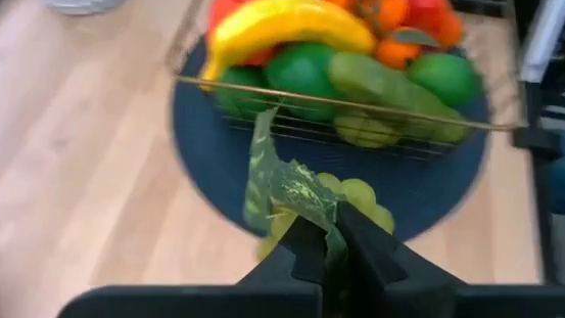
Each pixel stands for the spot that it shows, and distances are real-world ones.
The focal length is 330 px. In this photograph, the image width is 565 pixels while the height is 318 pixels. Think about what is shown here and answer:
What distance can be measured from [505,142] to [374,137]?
17.7 cm

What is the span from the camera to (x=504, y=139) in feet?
1.22

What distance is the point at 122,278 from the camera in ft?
1.04

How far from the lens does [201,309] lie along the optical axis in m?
0.04

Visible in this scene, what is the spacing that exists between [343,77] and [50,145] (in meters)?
0.34

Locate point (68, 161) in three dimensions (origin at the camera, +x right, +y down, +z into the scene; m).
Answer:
(-0.234, 0.002, 0.372)

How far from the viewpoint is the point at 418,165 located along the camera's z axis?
0.36 m

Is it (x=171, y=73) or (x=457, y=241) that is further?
(x=171, y=73)

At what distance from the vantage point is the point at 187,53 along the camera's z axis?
0.43 meters

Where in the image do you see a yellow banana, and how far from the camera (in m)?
(278, 20), 0.249 m

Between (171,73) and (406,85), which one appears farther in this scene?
(171,73)

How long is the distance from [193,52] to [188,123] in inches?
4.20

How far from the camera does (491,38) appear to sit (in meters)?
0.44

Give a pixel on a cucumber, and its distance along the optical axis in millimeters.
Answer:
[396,82], 254 millimeters

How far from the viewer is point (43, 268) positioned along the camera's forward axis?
0.32 m

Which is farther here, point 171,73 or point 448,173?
point 171,73

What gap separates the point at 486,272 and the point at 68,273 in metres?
0.40

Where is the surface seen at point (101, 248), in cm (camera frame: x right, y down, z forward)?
(-17.6, 8.8, 32.9)

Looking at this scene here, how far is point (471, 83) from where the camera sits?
291 millimetres
